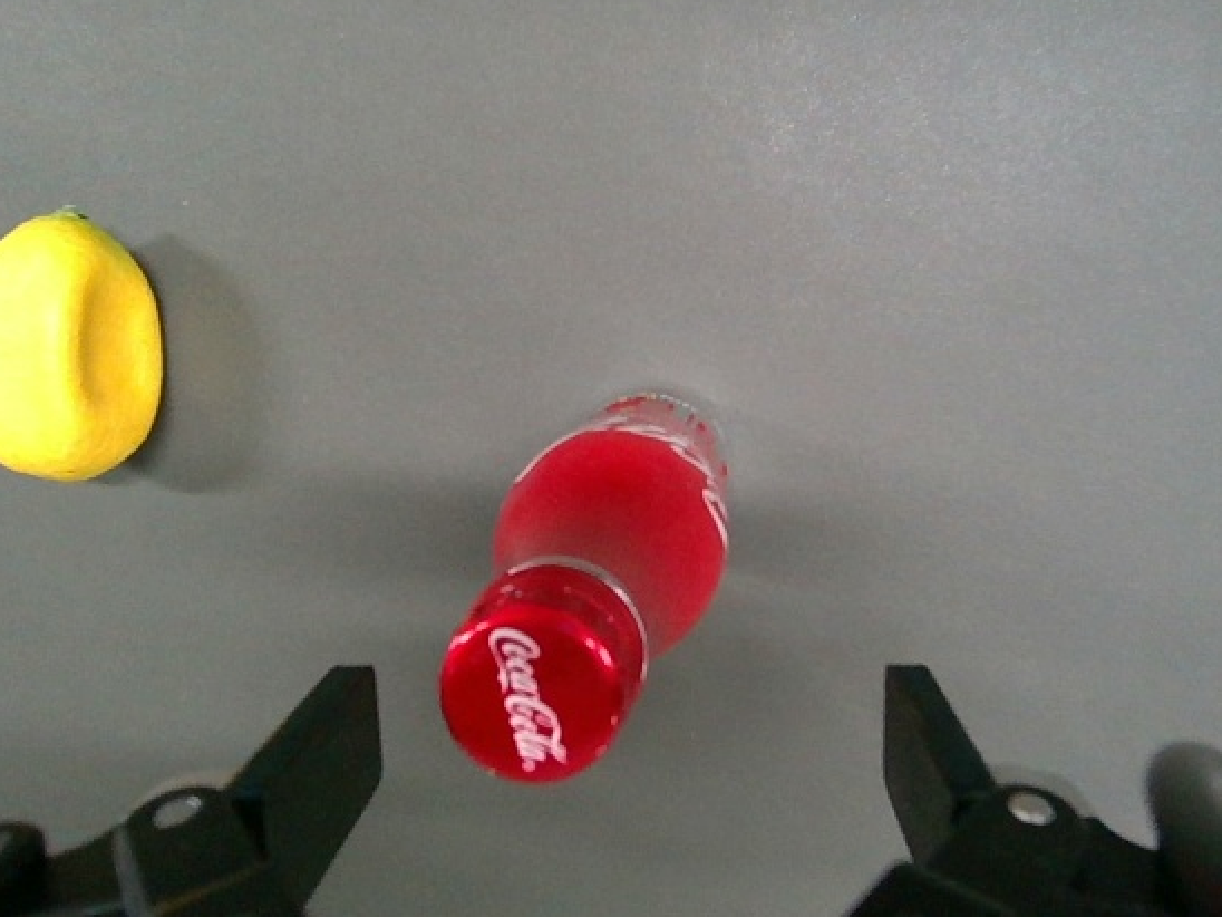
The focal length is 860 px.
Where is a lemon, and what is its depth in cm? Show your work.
Location: (56, 346)
Edges: (56, 213), (56, 478)
Span in pixels = 478 - 213 = 265 px
Physical span ≈ 8.2 cm
Depth = focal length × physical span / span in pixels = 860 × 8.2 / 265 = 26.6 cm
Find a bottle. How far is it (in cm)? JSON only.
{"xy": [612, 529], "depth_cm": 14.1}
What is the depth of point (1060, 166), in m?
0.28
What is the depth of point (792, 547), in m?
0.29
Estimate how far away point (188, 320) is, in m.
0.29
